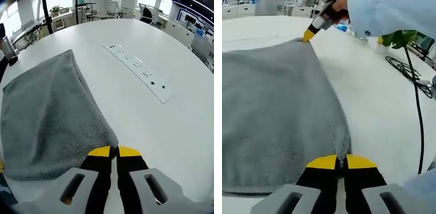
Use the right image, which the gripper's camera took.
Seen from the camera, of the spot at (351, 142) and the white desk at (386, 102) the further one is the white desk at (386, 102).
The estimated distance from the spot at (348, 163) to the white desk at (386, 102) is 0.23 meters.
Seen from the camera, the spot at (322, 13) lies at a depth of 0.23 meters.
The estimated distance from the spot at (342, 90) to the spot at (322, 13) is 0.19 meters.
